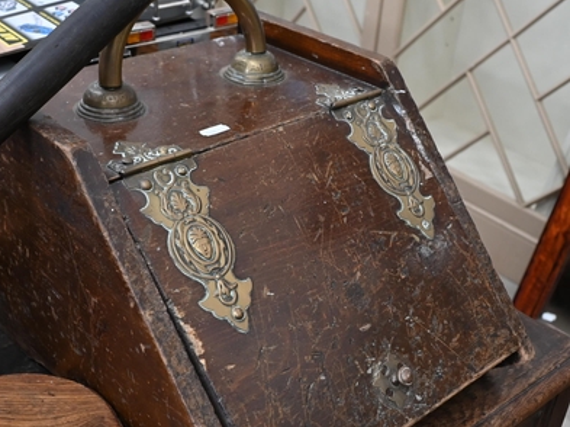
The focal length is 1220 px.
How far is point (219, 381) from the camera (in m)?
0.983
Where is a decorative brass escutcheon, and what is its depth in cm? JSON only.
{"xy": [187, 227], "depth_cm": 101.8}
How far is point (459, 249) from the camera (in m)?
1.145
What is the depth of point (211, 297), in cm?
100.6
